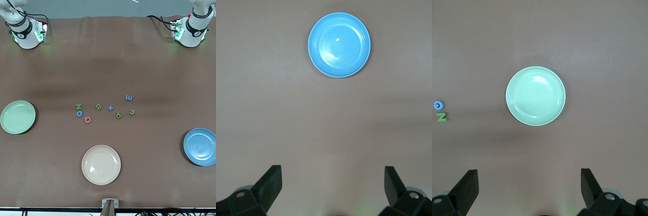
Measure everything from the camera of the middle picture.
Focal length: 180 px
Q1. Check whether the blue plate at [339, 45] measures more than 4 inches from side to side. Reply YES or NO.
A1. YES

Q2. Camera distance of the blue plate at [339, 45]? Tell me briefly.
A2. 22.5 inches from the camera.

